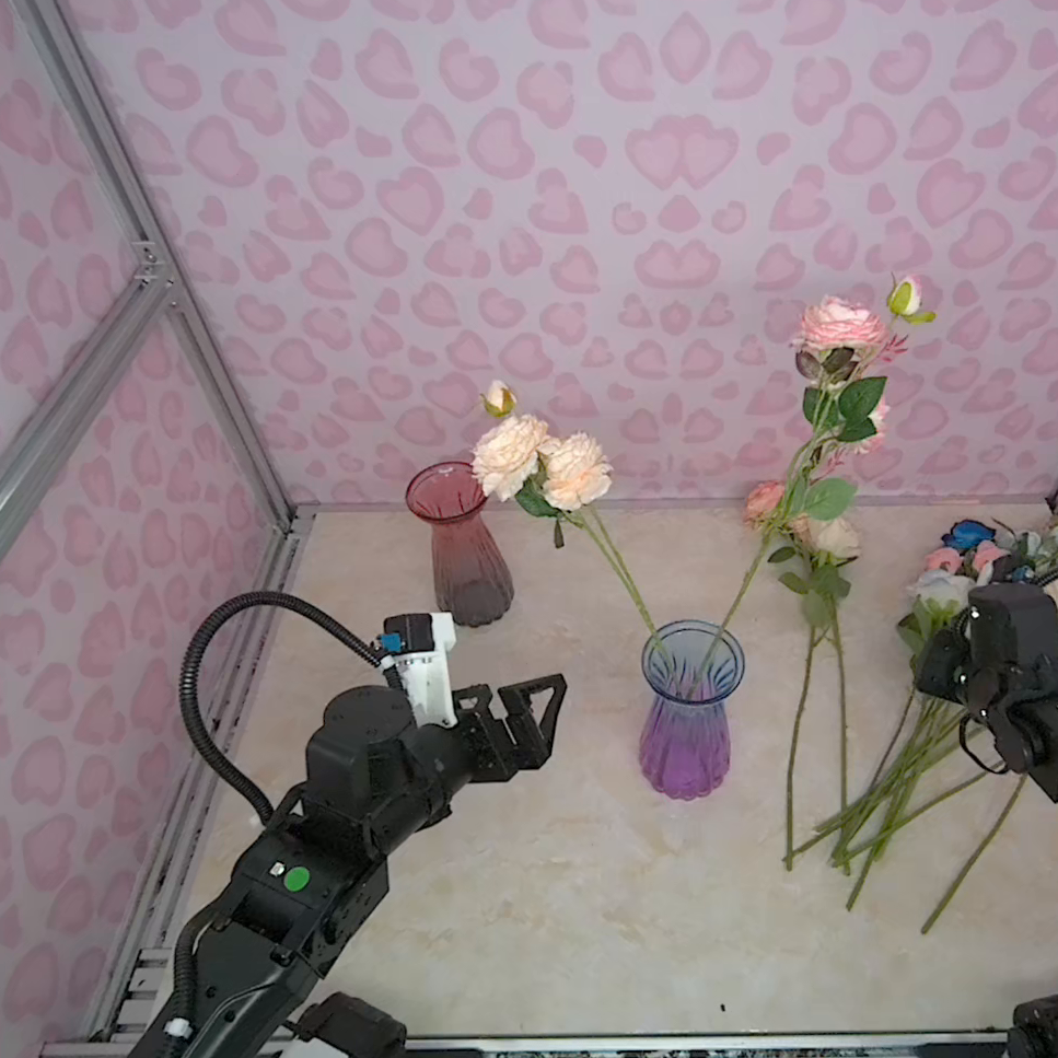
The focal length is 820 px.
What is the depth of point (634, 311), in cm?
103.0
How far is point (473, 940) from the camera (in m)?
0.843
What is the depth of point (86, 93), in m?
0.801
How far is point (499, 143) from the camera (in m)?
0.881
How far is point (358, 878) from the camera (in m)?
0.527
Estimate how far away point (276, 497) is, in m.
1.232
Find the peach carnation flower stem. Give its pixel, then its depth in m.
(556, 478), 0.708 m
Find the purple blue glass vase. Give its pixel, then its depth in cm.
(696, 666), 82.7 cm
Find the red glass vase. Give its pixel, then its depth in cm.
(472, 577), 103.5 cm
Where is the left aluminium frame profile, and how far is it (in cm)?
(160, 293), 90.7 cm
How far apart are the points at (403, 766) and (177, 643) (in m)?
0.595
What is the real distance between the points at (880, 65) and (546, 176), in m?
0.363
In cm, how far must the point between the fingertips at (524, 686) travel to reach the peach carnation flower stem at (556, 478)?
18.6
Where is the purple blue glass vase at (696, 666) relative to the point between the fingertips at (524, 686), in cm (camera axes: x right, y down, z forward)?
16.1, -0.7, 9.8
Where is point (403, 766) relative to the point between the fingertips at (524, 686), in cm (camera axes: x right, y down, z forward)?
-5.8, 2.9, -18.1
